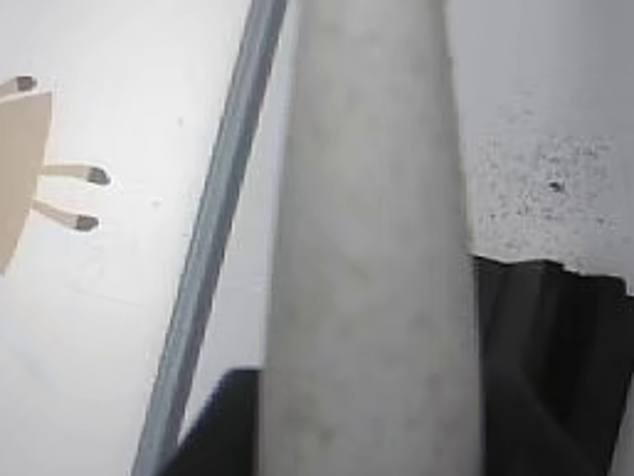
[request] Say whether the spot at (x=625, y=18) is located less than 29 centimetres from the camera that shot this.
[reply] no
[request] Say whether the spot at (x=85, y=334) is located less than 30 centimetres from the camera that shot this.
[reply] no
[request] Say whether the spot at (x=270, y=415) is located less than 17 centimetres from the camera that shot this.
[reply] yes
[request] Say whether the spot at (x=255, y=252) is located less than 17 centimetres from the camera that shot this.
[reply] no
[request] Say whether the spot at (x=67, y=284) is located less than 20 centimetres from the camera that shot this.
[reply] no
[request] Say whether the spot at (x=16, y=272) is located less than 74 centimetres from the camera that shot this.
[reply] yes
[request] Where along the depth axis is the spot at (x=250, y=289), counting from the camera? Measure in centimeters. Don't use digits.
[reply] forty centimetres
